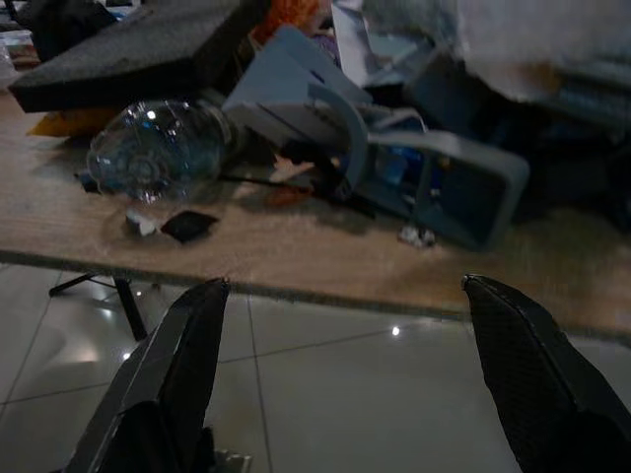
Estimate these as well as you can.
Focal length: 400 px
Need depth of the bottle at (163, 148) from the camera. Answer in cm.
21.6cm
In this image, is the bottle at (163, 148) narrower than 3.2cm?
No
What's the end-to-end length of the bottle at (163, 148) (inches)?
3.4in
